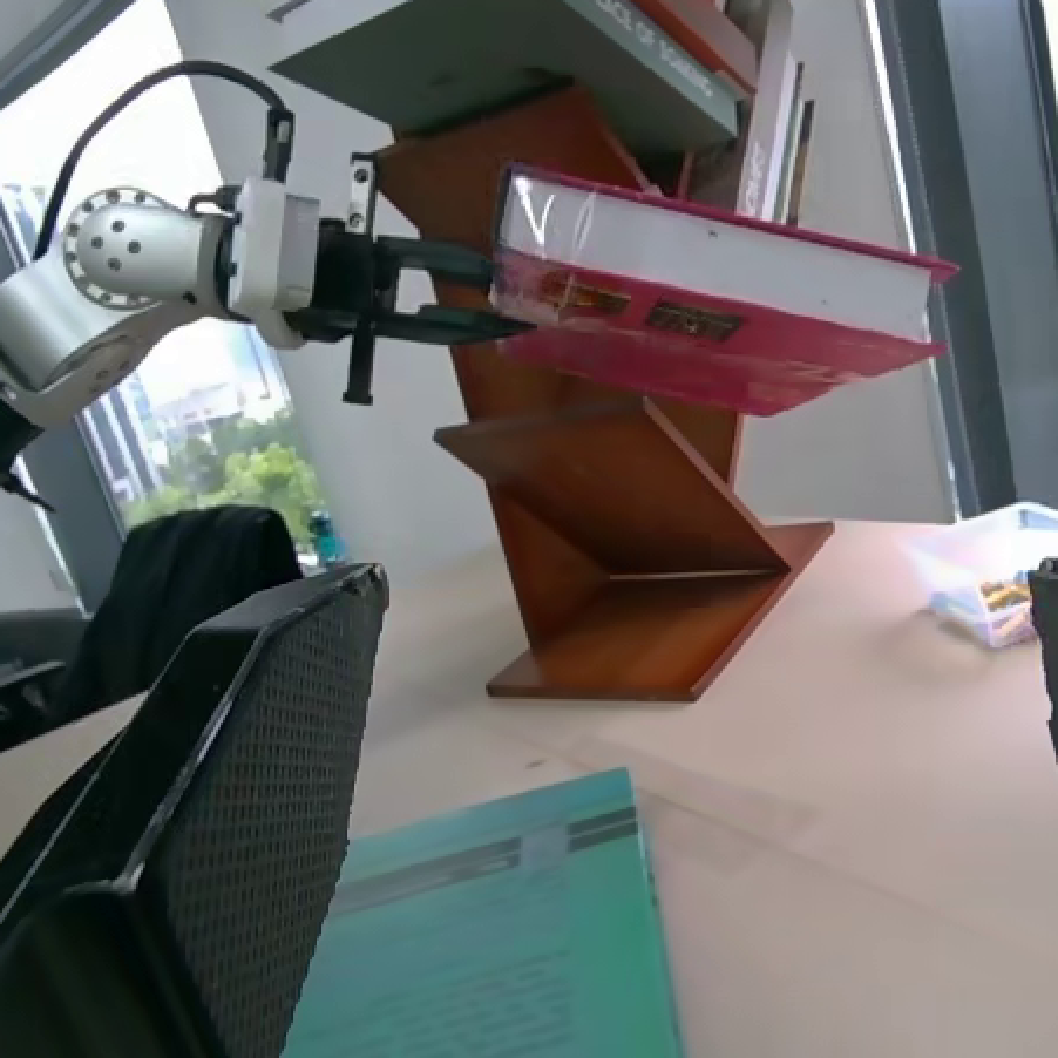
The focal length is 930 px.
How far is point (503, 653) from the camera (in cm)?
66.5
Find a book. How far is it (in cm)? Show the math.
Location: (709, 294)
Opposite edges: (493, 257), (933, 357)
Apparent span = √((933 - 493)² + (357 - 257)²) = 451 px
Real span ≈ 17.7 cm
Distance from the camera = focal length · real span / apparent span = 930 · 17.7 / 451 = 36.5 cm
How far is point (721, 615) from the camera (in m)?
0.61
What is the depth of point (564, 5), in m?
0.41
